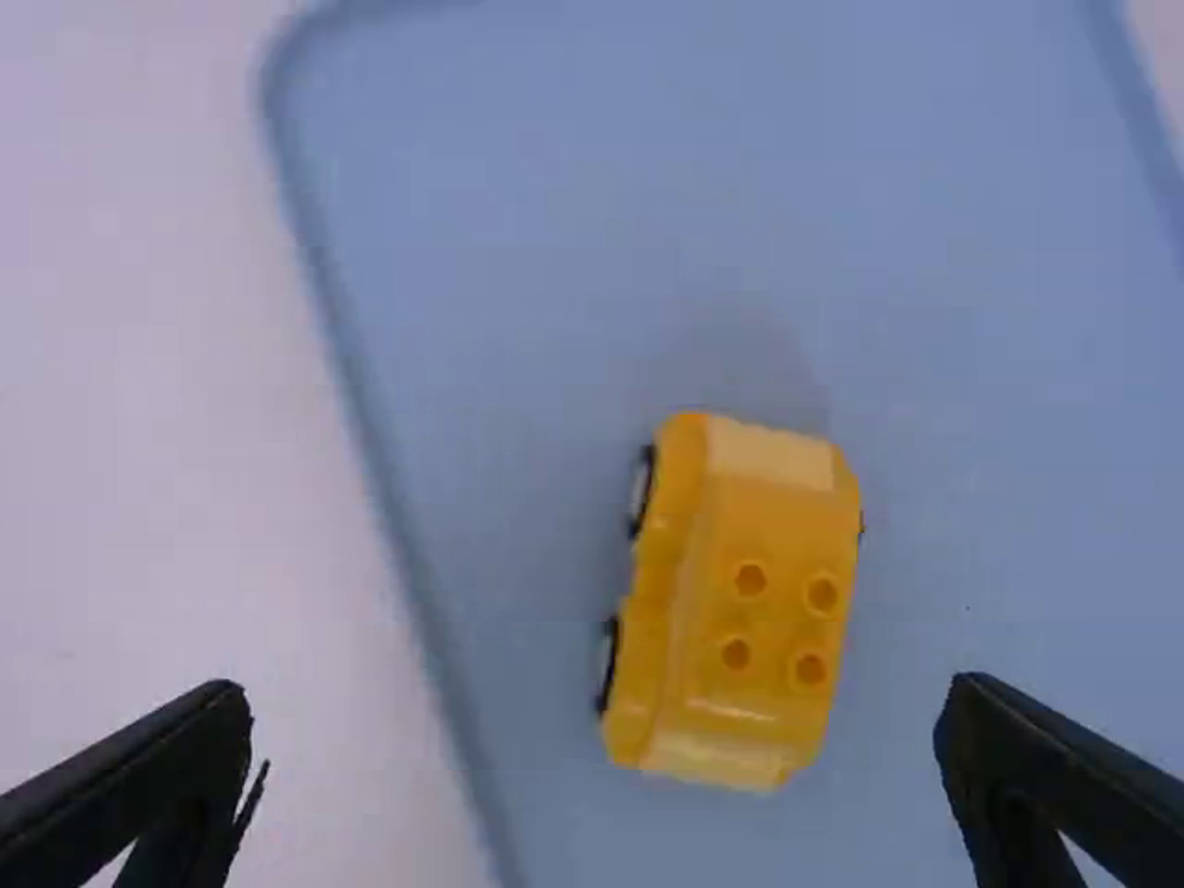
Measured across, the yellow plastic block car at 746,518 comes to 5 centimetres.
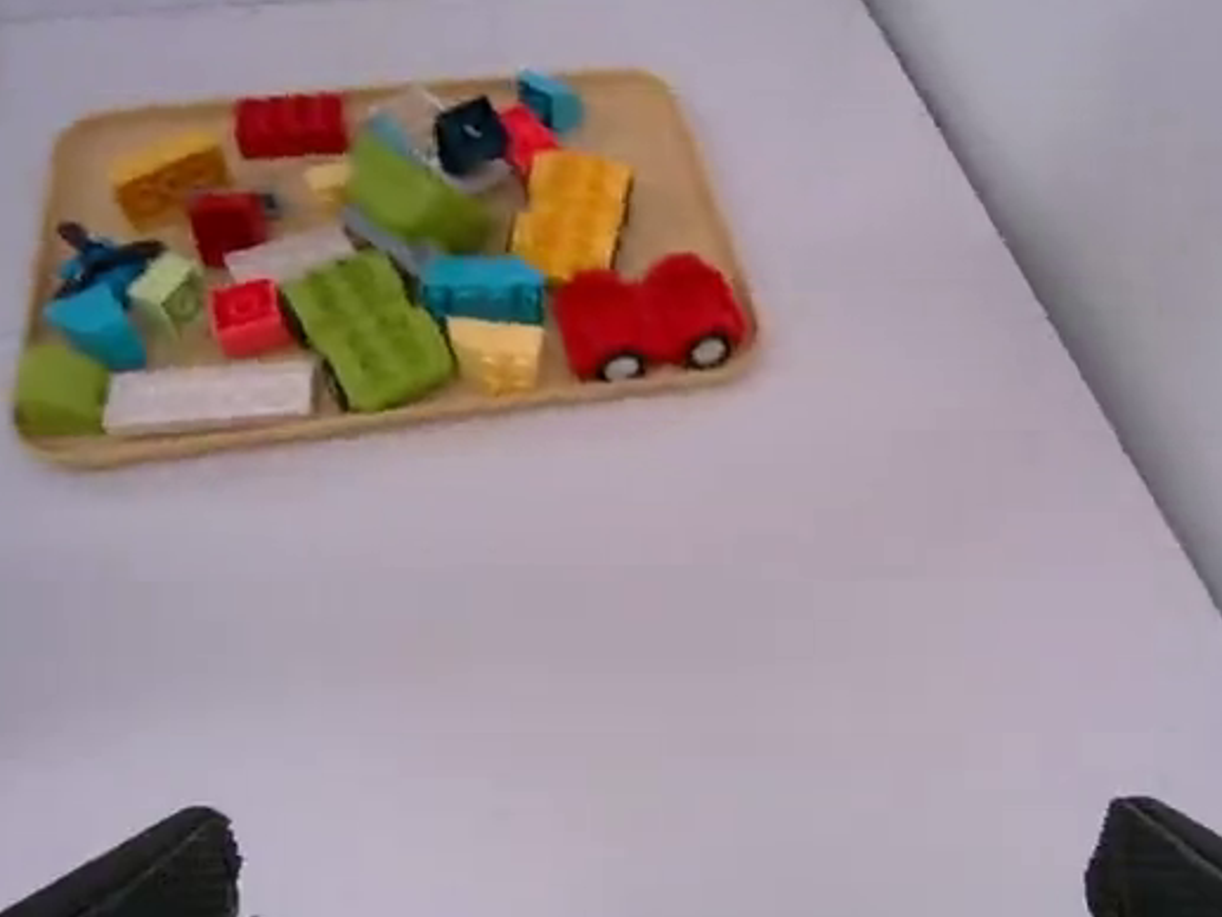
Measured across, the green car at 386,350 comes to 5 centimetres.
